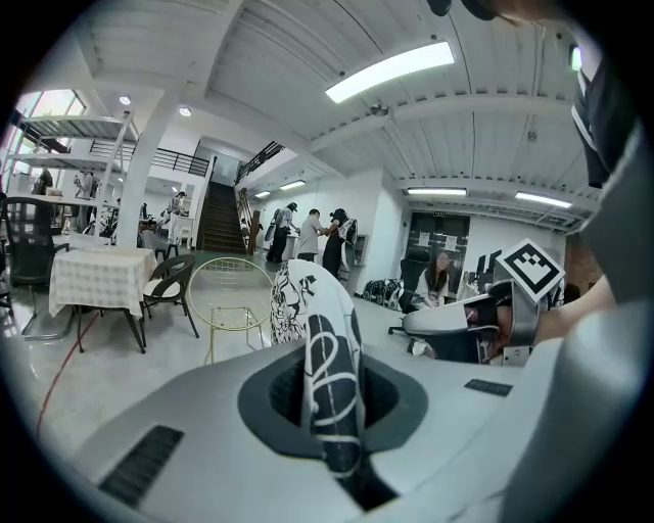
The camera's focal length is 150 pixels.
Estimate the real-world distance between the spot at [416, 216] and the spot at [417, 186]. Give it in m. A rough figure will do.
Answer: Just about 2.0 metres.
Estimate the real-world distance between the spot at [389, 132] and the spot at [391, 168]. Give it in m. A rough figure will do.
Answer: Just about 1.1 metres.
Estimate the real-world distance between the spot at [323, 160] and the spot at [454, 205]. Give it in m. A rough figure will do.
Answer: Just about 3.8 metres.
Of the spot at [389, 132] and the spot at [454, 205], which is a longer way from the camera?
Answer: the spot at [454, 205]
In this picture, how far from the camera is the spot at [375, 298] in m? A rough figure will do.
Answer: Approximately 2.9 metres.
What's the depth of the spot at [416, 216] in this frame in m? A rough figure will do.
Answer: It's 4.6 metres away.
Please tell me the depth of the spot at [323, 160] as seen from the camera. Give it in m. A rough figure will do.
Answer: About 2.8 metres from the camera.
